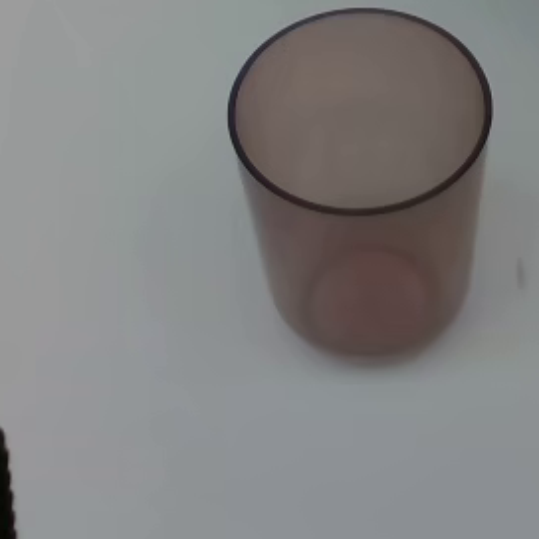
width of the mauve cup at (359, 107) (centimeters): 6.5
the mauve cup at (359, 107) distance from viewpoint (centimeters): 36.3
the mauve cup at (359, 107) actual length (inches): 4.3
